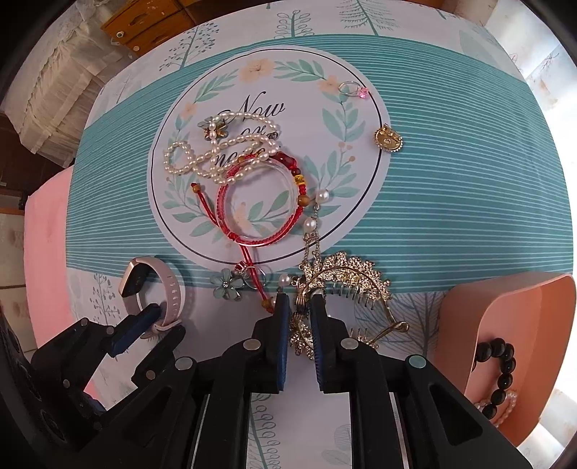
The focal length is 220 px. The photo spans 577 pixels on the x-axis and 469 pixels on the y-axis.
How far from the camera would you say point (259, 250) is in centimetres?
14.1

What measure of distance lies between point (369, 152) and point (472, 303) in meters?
0.110

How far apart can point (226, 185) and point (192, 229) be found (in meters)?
0.042

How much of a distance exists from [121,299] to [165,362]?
101 mm

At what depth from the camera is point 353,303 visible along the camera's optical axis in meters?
0.130

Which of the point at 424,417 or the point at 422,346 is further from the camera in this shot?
the point at 422,346

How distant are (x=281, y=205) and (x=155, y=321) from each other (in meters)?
0.136

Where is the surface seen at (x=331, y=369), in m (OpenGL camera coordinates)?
(0.012, -0.042, -0.068)

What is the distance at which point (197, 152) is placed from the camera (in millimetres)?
150

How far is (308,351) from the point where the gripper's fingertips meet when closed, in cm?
3.0

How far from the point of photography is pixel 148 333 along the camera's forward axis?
144 millimetres

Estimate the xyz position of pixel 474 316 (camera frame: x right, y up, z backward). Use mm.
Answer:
(88, -34, -80)

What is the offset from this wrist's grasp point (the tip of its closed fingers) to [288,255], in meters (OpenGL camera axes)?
(-0.007, 0.032, -0.008)

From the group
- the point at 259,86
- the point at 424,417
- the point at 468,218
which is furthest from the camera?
the point at 259,86

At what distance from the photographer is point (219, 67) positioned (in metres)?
0.149

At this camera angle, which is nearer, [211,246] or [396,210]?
[396,210]

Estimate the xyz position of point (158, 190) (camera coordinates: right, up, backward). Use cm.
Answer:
(-12.0, 4.9, -15.7)

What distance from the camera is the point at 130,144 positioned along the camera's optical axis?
16.7 centimetres

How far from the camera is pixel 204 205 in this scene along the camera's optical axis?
14.3 centimetres

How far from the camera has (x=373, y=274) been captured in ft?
0.417

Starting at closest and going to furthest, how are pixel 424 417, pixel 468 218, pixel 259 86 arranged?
1. pixel 424 417
2. pixel 468 218
3. pixel 259 86

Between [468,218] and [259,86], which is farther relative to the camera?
[259,86]

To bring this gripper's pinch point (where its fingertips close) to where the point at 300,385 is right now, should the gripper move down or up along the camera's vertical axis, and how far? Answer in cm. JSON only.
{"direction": "down", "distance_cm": 6.1}

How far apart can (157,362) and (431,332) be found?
18.8 centimetres

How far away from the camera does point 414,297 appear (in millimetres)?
124

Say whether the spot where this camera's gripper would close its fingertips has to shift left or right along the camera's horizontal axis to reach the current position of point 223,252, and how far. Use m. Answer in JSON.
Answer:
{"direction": "left", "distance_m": 0.052}
